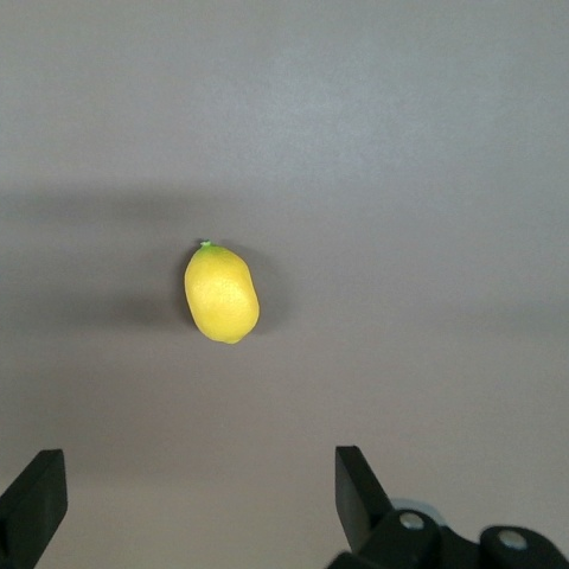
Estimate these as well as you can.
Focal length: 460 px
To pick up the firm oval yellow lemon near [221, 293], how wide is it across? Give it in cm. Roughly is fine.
6
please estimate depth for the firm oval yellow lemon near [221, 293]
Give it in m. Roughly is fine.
0.38
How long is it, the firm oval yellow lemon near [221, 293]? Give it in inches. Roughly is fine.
4
